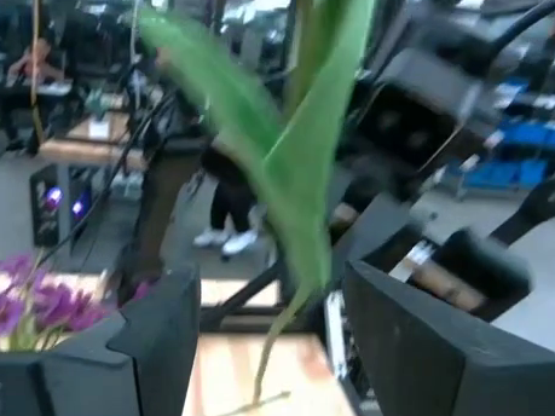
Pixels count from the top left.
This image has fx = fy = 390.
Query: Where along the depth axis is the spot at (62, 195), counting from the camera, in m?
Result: 2.00
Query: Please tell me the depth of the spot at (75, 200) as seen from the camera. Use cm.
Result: 224
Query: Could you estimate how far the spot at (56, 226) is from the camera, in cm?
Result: 243
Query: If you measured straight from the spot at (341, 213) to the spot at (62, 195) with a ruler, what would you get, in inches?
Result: 85
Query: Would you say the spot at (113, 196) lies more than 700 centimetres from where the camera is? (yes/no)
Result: no
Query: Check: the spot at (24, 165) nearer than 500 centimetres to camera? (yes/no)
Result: yes
